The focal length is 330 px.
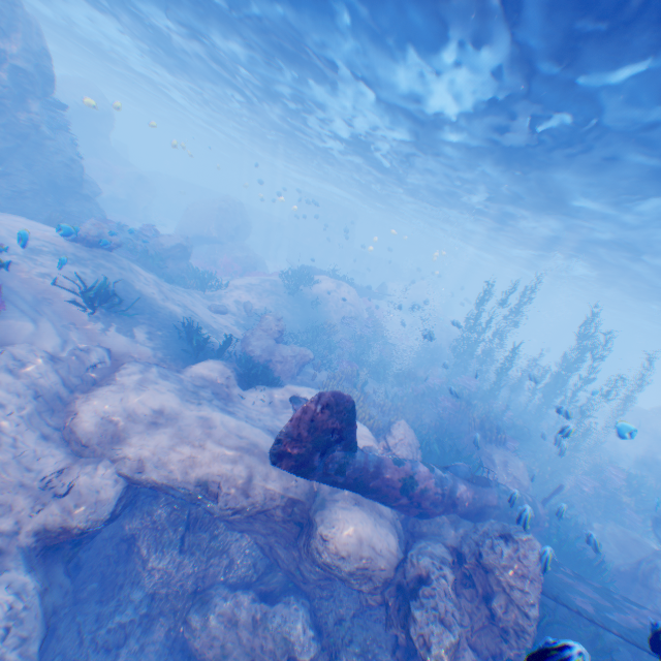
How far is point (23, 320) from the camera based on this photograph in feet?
26.7

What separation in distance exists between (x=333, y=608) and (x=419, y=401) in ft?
33.8

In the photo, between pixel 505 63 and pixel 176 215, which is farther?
pixel 176 215

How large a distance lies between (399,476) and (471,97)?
517 inches

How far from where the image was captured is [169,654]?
305 inches

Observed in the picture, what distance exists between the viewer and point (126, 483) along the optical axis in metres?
7.13

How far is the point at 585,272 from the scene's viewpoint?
31547 millimetres

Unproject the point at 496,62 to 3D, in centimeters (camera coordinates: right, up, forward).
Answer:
(491, 794, 980)

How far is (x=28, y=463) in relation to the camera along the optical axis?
267 inches

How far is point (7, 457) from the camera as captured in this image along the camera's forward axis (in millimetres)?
6629

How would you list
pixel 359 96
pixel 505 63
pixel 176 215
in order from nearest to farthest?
1. pixel 505 63
2. pixel 359 96
3. pixel 176 215

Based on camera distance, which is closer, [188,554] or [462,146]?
[188,554]

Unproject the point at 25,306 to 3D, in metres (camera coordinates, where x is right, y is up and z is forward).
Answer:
(-7.81, 0.62, 8.45)

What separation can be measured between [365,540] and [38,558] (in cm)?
629

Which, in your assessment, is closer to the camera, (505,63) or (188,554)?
(188,554)

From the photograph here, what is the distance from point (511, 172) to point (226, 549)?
20.0 meters

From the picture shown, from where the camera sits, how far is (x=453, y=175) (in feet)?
68.1

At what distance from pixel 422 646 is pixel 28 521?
7.46 meters

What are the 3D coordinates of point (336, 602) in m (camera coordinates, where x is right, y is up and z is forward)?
(0.14, -6.51, 7.91)

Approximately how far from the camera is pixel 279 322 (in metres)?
15.0

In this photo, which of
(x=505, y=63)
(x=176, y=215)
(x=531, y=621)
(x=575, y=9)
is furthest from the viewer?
(x=176, y=215)

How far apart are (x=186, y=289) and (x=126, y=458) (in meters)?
12.8

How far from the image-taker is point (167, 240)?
19.7 meters
